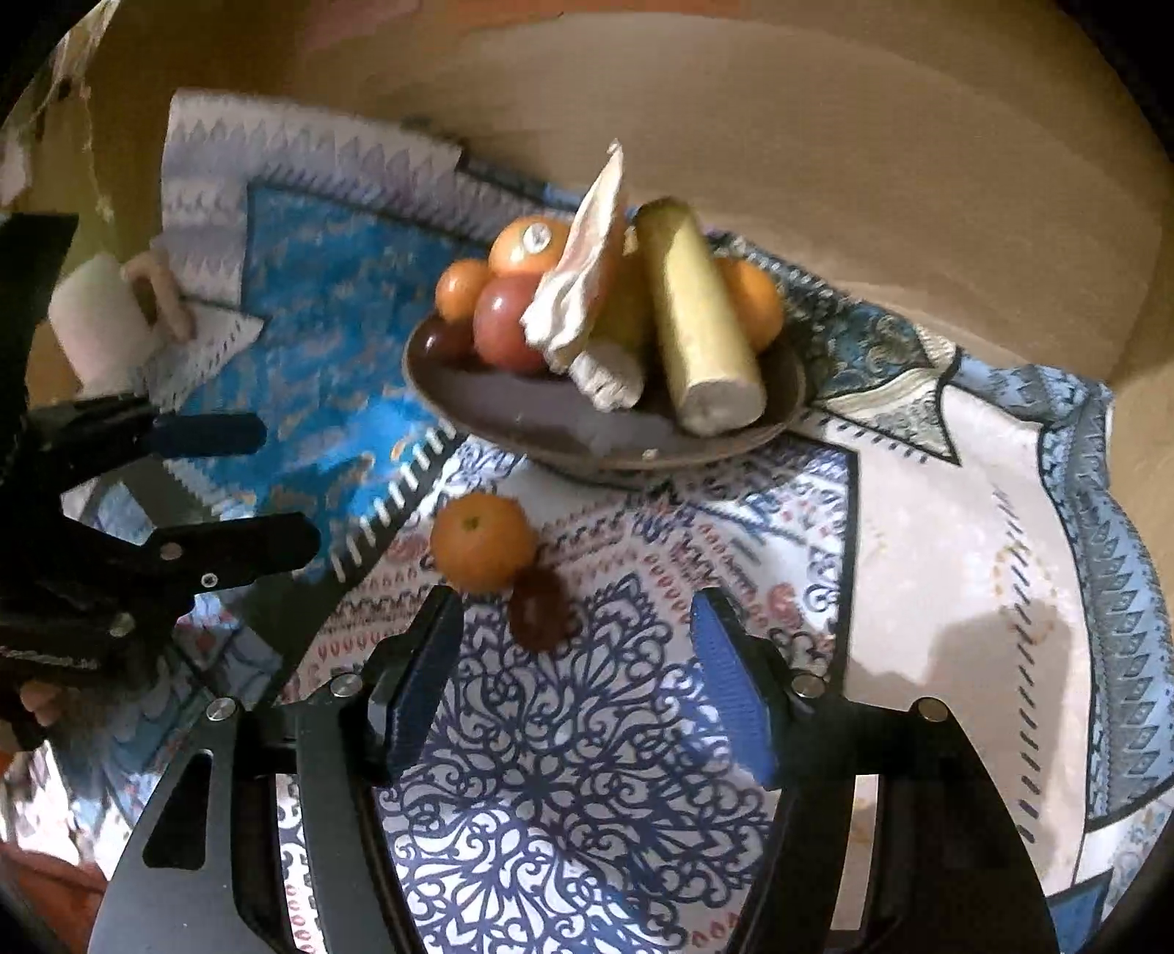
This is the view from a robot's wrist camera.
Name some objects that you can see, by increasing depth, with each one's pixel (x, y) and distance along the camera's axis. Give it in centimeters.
orange fruit: [480, 541], 13.3 cm
dark red grape: [539, 614], 13.5 cm
yellow cylindrical fruit: [716, 385], 14.6 cm
yellow cylindrical fruit: [625, 318], 17.7 cm
brown plate: [547, 420], 18.6 cm
orange fruit: [757, 301], 19.0 cm
dark red grape: [446, 343], 19.8 cm
orange fruit: [534, 245], 20.8 cm
orange fruit: [458, 288], 20.9 cm

